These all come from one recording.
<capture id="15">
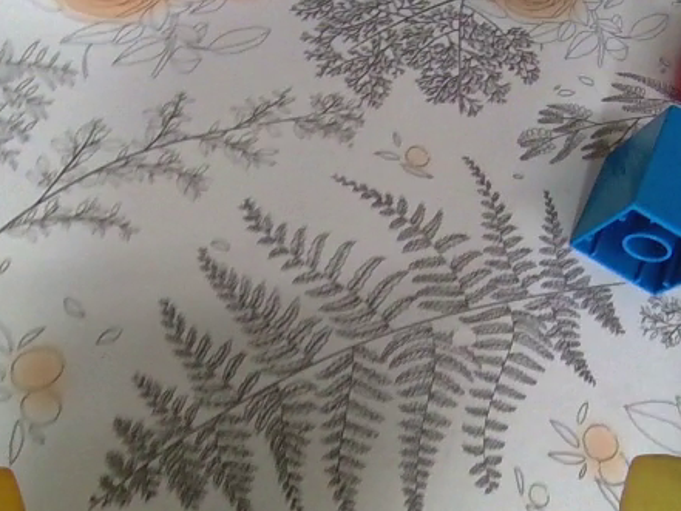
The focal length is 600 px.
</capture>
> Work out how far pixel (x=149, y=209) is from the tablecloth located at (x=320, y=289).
around 54 mm
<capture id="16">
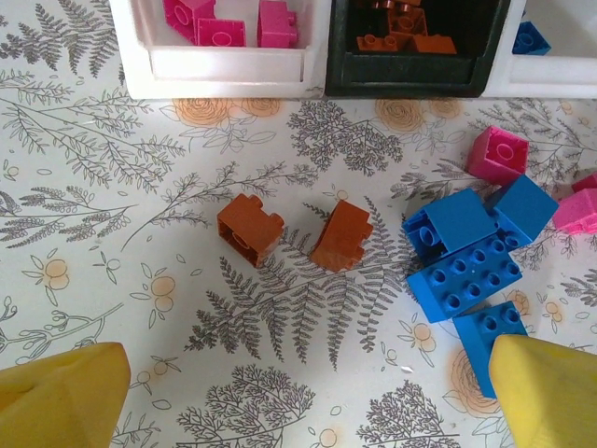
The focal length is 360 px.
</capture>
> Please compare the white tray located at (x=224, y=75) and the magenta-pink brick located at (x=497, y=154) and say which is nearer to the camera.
the white tray
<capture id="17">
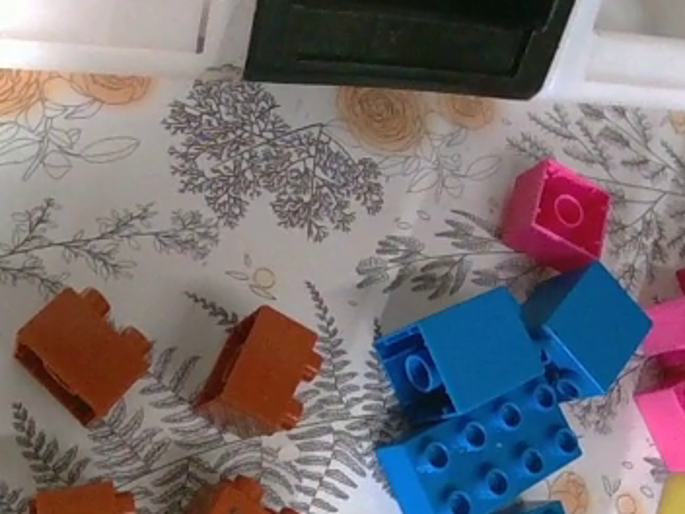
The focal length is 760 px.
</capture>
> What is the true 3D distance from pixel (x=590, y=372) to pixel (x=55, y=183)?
around 189 mm
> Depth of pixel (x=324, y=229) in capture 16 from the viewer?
around 228 mm
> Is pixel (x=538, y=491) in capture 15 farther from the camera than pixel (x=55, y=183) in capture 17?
no
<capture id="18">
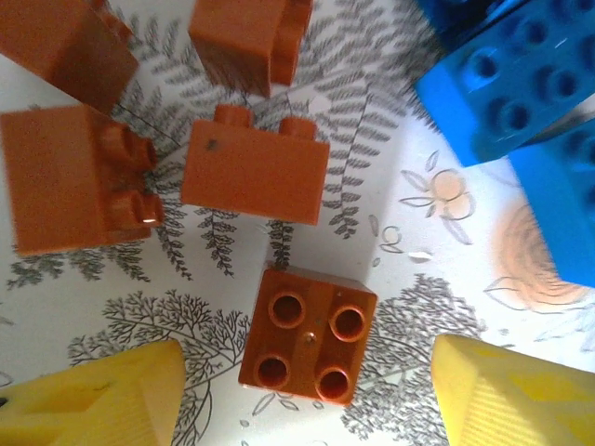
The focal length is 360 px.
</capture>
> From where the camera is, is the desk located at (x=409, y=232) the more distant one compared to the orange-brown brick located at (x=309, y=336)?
yes
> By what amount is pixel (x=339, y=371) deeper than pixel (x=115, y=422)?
around 28 mm
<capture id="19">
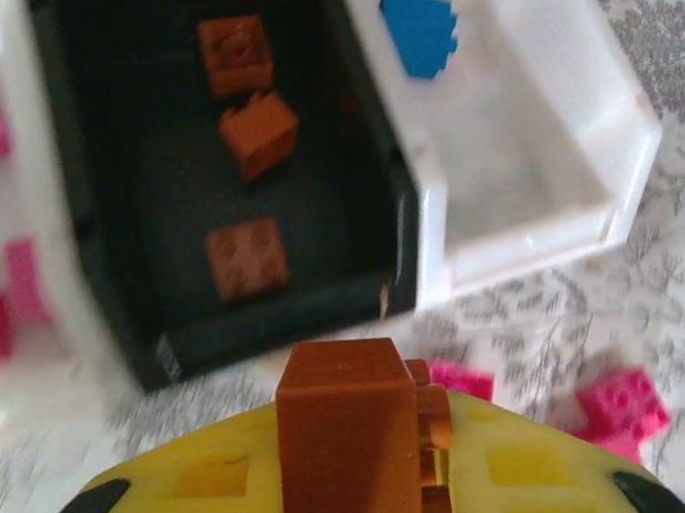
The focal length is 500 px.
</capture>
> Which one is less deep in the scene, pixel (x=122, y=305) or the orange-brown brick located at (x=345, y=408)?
the orange-brown brick located at (x=345, y=408)
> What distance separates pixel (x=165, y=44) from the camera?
around 254 mm
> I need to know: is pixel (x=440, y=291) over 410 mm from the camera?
no
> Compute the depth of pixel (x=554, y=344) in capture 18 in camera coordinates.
around 121 mm
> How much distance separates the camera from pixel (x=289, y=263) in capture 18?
around 114 mm
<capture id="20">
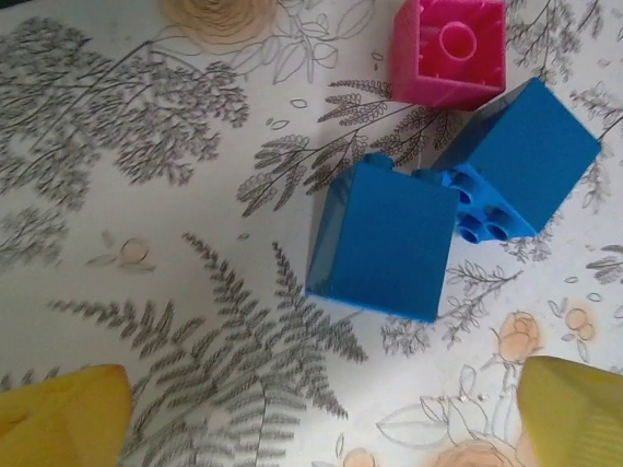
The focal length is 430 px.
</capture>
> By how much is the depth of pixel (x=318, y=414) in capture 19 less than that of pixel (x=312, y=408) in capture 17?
182 mm
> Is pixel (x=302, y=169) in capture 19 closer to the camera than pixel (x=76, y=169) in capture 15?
no
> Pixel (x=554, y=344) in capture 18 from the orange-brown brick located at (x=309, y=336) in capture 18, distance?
around 90 mm
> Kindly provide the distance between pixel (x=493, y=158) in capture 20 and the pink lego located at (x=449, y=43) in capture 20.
around 43 mm
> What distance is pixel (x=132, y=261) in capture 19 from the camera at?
around 198 mm
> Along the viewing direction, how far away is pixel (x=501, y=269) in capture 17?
around 304 mm
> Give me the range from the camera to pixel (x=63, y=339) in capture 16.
around 186 mm
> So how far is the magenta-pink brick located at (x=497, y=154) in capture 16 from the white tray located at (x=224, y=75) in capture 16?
around 193 mm
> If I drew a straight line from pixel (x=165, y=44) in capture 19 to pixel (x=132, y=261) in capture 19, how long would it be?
around 125 mm
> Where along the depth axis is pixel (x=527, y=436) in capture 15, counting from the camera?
around 169 mm
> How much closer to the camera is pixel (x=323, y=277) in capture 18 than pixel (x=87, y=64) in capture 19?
108 mm
